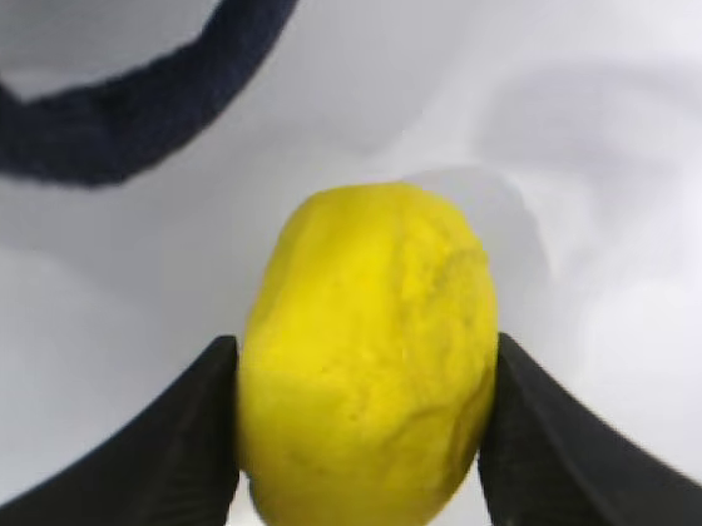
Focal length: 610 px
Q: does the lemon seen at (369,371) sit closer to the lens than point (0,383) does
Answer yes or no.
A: yes
